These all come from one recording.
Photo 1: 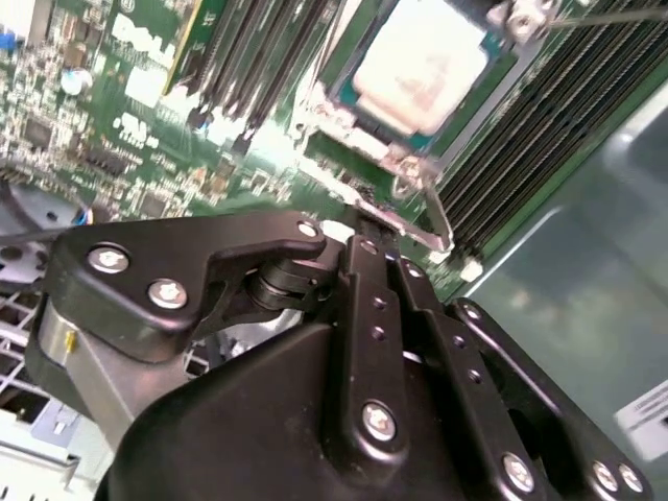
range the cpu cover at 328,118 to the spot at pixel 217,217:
3.7 inches
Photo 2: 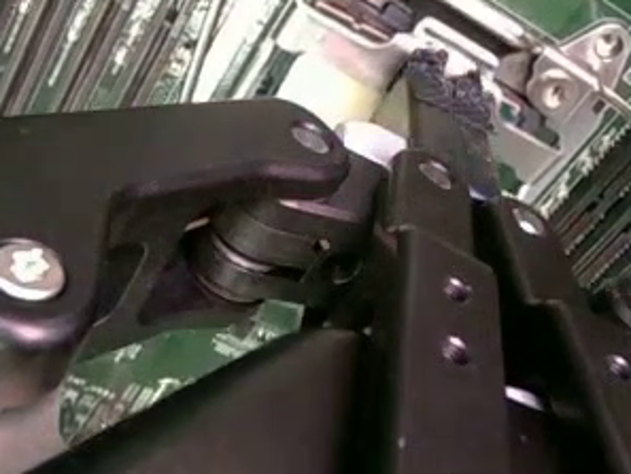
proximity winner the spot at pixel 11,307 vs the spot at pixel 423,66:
the spot at pixel 11,307
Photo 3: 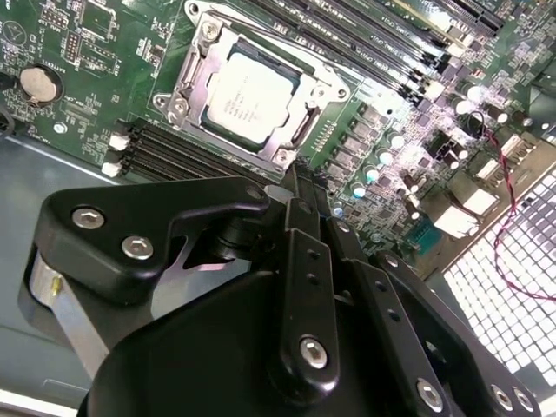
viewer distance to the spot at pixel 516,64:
7.7 inches
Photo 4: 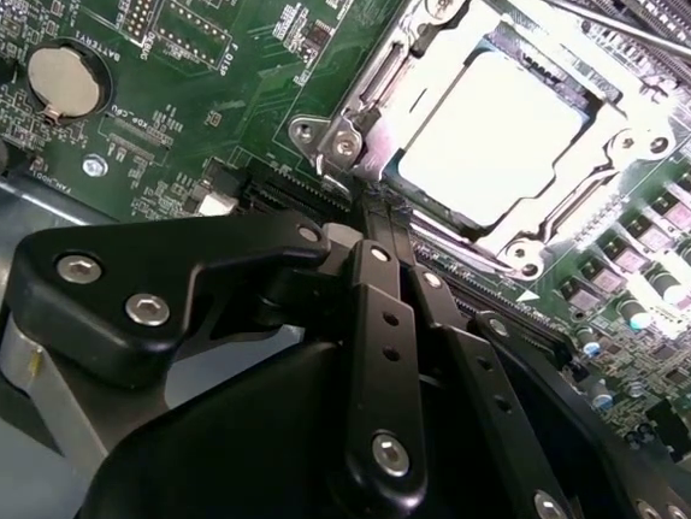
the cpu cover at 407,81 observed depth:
5.2 inches
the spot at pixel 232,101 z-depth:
5.6 inches
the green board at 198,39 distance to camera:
5.2 inches
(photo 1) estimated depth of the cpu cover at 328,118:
7.0 inches
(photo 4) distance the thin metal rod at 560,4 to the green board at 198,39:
3.9 inches
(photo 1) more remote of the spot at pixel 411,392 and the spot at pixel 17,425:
the spot at pixel 17,425
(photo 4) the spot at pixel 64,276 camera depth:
2.7 inches
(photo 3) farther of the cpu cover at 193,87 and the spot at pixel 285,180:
the cpu cover at 193,87
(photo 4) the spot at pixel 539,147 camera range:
5.5 inches
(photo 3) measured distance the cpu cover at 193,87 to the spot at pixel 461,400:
7.4 inches
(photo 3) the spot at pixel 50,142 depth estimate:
8.8 inches
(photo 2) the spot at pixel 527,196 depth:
7.0 inches
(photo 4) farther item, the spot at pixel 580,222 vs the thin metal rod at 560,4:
the spot at pixel 580,222
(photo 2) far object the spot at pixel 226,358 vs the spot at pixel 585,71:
the spot at pixel 226,358
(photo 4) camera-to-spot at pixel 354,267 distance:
4.3 inches
